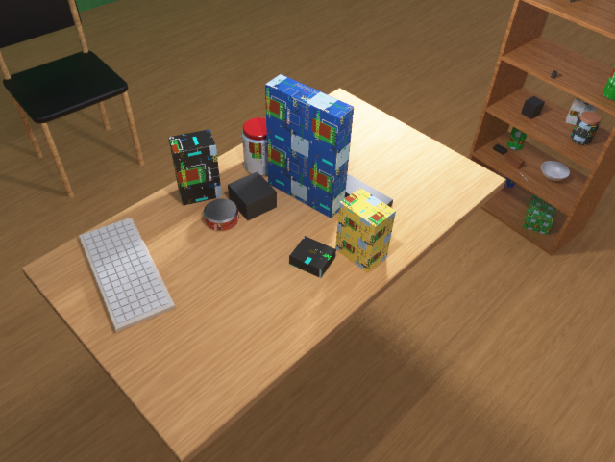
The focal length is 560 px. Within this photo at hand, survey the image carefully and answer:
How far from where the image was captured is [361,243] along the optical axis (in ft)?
4.073

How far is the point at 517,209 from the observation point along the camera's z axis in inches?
105.42

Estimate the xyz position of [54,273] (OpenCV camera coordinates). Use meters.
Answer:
(-0.574, 0.097, 1.264)

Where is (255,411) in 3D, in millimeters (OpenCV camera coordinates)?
(-184, 631, 1968)

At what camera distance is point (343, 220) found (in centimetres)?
124.9

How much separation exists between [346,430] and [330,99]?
119.8cm

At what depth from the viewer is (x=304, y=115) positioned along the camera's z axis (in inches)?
49.15

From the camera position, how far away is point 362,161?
1561 mm

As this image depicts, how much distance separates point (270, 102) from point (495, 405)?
4.539 feet

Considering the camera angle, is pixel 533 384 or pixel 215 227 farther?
pixel 533 384

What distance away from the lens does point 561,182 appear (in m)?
2.451

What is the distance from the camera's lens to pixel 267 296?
123.6cm

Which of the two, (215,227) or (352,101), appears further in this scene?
(352,101)

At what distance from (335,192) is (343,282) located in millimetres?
225

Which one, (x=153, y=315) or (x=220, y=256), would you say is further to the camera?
(x=220, y=256)

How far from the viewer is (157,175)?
110.25 inches

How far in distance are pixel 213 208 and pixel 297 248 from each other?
0.788ft
